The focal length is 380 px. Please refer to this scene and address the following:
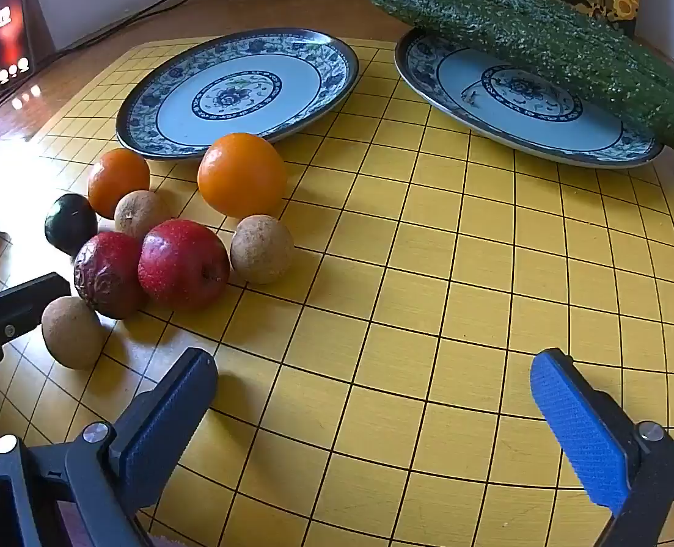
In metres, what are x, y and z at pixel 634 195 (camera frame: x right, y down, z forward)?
(0.153, -0.038, 0.147)

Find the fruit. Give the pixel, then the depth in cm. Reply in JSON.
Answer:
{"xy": [184, 263], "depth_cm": 11.2}

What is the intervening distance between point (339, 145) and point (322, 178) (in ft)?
0.080

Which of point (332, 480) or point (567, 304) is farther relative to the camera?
point (567, 304)

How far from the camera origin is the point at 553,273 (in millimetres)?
129

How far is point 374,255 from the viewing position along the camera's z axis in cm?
14.0

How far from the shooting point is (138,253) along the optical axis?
0.400ft

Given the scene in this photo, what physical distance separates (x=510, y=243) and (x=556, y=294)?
0.092 ft

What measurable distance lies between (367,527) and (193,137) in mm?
191

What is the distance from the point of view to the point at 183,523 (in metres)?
0.092

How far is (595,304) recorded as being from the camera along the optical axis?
120 millimetres

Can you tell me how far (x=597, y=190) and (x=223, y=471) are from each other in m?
0.198

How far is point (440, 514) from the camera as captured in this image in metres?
0.090

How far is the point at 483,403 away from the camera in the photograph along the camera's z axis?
4.22 inches

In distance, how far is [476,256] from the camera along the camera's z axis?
0.447 ft

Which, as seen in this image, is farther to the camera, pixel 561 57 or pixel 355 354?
pixel 561 57

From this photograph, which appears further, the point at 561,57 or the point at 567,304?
the point at 561,57

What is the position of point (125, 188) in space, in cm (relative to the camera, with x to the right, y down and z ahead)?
(-9.4, -3.5, 14.4)

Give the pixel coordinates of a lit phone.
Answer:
[9,32]
